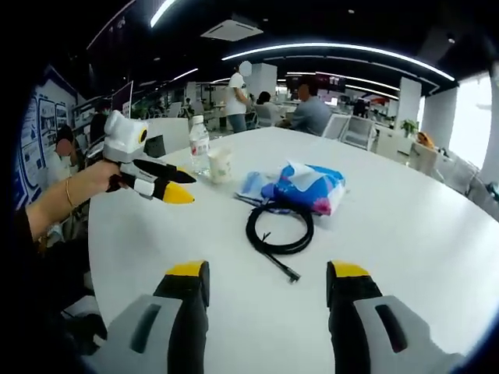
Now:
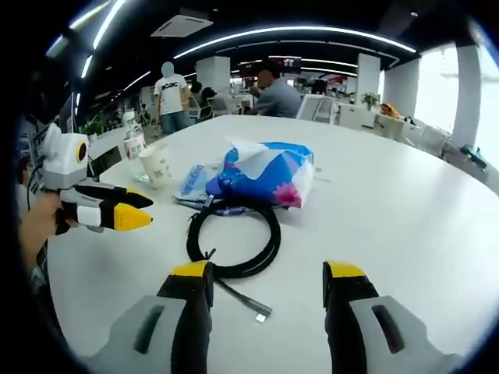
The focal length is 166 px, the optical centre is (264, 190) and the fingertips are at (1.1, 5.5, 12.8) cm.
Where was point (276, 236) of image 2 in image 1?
[310, 232]
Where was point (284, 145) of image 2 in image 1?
[326, 170]
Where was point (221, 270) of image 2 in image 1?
[271, 247]
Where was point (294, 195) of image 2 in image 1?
[327, 207]
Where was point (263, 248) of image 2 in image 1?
[300, 238]
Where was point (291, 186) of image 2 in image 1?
[326, 200]
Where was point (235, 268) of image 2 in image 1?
[280, 247]
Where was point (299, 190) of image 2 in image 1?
[331, 204]
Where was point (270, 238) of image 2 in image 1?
[306, 233]
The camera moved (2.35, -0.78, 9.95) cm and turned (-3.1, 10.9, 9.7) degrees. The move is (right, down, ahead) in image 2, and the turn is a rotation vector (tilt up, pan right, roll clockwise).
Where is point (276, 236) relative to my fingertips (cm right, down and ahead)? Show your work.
In image 1: (310, 232)
Lens distortion: small
Corrected for the turn = (310, 232) rotated by (3.1, -10.9, -9.7) degrees = (282, 216)
Shift in y = 216 - 236 = -20 px
Pixels from centre = 216 - 190 = 26 px
Depth = (focal length · move down - pixels from centre · move ahead) / shift = (166 · (-0.78) - 26 · 9.95) / (-20) = (-129.48 - 258.7) / (-20) = -388.18 / (-20) = 19.4 cm
Right of the camera ≈ 1.4 cm
Down from the camera ≈ 5.6 cm
Offset = (right, down, depth) - fingertips = (1.4, 5.6, 19.4) - (1.1, 5.5, 12.8) = (0.3, 0.1, 6.6) cm
Between the fingers? no
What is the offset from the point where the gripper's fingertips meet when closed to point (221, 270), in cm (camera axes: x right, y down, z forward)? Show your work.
In image 1: (271, 247)
Lens distortion: too large to triangulate
Estimated depth ≈ 15.9 cm
Right of the camera ≈ -4.7 cm
Down from the camera ≈ 8.7 cm
Offset = (right, down, depth) - fingertips = (-4.7, 8.7, 15.9) - (1.1, 5.5, 12.8) = (-5.8, 3.2, 3.1) cm
Between the fingers? no
